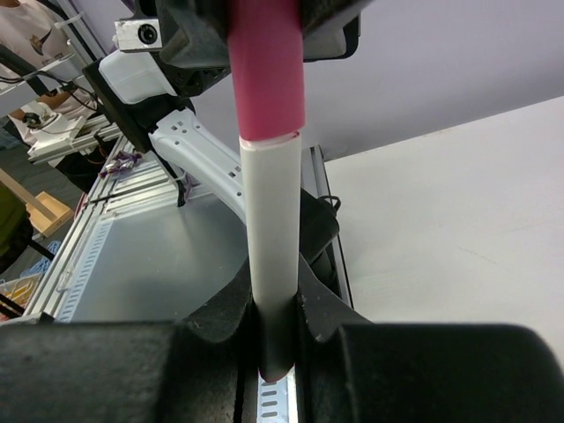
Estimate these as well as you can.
Depth of point (59, 110) from the viewer (meters)? Tell me briefly. Answer: 1.092 m, roughly.
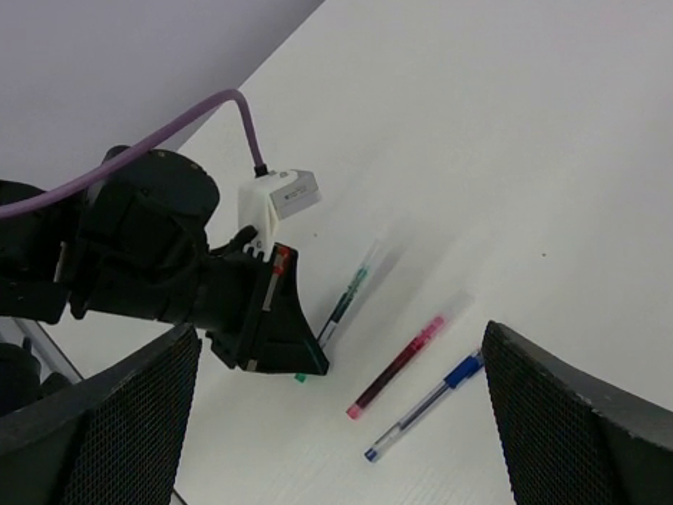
Depth of point (5, 49) from the viewer (meters)? Tell me briefly. Answer: 0.670 m, roughly.
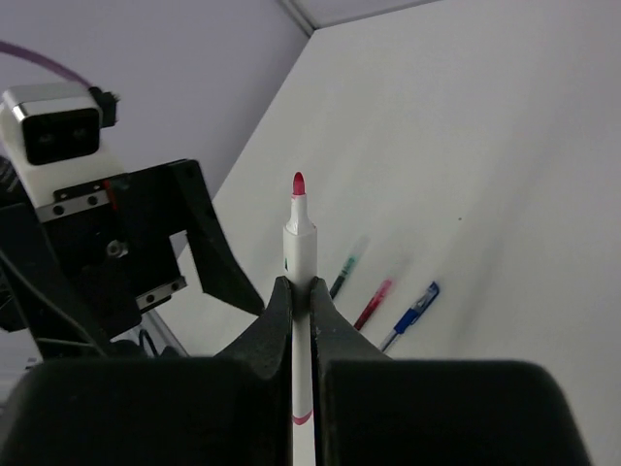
Depth of point (52, 180) from the viewer (meters)? Tell me briefly. Answer: 0.230 m, roughly.
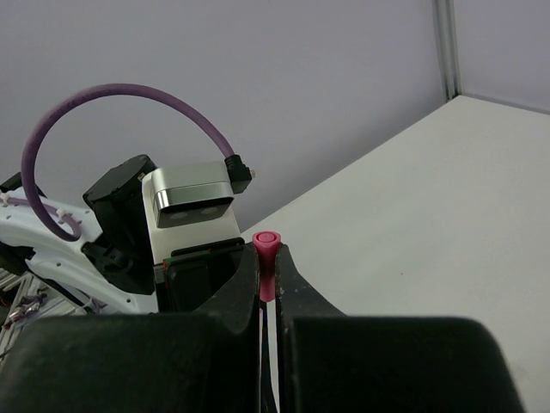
Depth of point (184, 294) from the viewer (meters)? Tell me briefly. Answer: 0.194 m, roughly.
